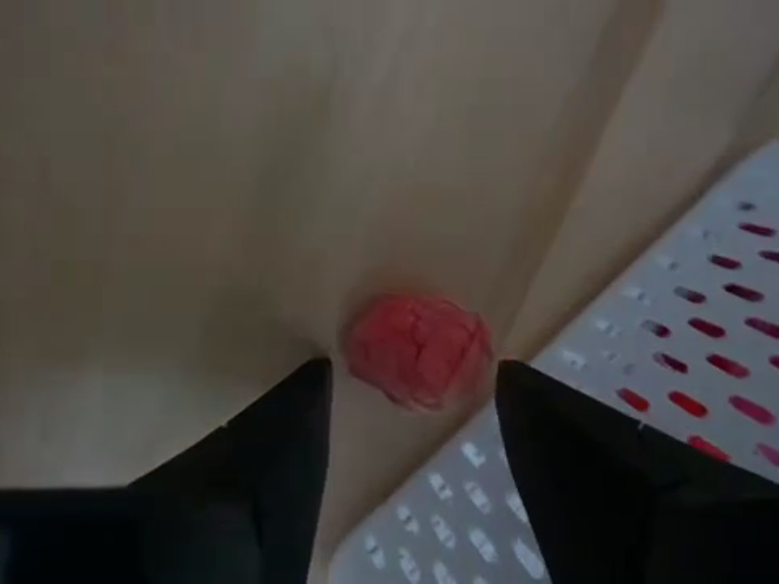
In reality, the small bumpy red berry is 2.9 cm wide.
